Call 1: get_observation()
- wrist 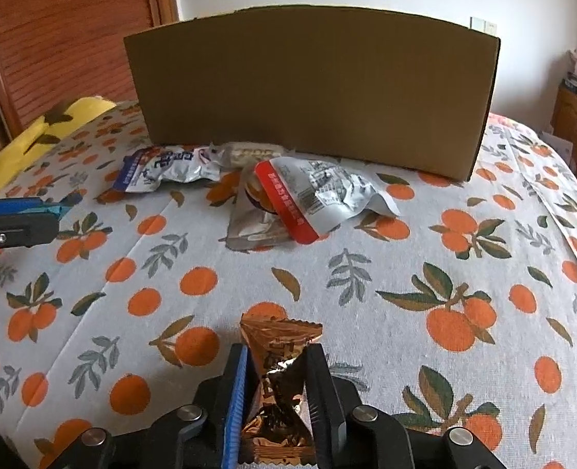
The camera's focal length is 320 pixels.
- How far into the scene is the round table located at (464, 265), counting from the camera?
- ~16.3 centimetres
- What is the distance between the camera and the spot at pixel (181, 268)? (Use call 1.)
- ~16.9 centimetres
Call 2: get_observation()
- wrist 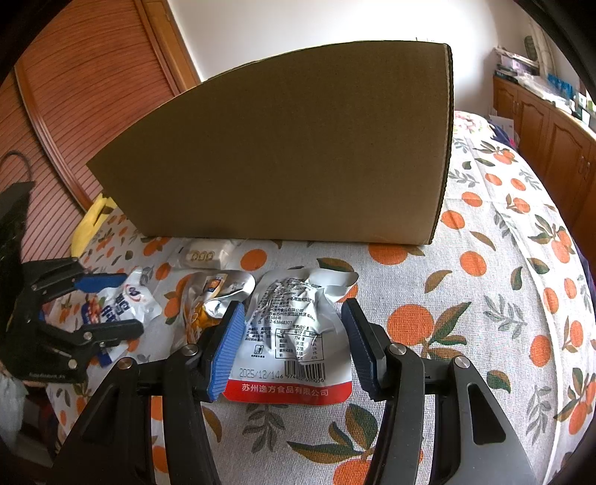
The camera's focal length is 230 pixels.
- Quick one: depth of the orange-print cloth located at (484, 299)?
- ~9.8 centimetres
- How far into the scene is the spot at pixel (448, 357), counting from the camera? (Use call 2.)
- ~8.8 centimetres
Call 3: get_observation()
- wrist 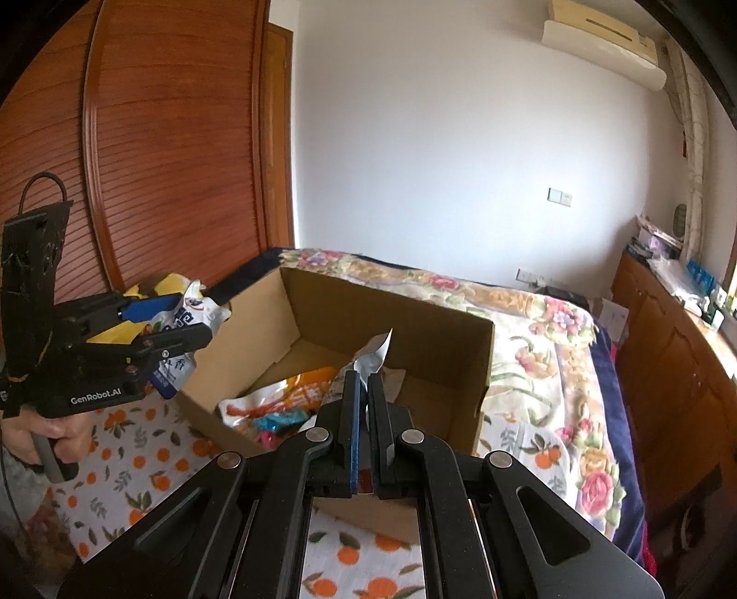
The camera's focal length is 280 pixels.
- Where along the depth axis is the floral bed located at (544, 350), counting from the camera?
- ~82.1 centimetres
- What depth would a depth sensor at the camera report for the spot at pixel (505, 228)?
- ~165.3 centimetres
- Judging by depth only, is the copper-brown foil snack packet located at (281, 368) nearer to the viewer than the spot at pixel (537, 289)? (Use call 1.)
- Yes
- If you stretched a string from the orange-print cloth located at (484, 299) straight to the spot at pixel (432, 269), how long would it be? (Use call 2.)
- ~4.1 centimetres
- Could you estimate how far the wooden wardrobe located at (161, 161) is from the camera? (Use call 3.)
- ~62.4 centimetres
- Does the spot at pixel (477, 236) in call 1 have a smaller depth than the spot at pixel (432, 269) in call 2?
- No
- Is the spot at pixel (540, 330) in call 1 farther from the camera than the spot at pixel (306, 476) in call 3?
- Yes
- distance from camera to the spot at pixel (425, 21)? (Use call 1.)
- ~15.7 centimetres
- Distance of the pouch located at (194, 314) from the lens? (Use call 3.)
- ~18.4 centimetres
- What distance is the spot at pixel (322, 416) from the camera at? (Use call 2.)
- ~8.9 centimetres
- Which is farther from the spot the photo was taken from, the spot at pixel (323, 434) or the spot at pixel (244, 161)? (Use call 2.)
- The spot at pixel (244, 161)
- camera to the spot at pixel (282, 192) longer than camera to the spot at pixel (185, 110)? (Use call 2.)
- Yes
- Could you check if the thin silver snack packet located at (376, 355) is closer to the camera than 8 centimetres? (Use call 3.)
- No
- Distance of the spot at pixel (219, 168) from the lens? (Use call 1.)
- ~23.9 centimetres
